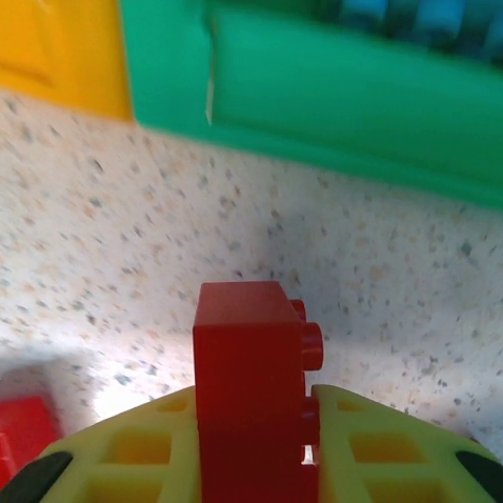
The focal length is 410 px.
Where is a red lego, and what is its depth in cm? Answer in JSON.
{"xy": [252, 335], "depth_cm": 7.1}
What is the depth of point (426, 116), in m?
0.07
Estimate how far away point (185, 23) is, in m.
0.06
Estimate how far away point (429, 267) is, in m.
0.12
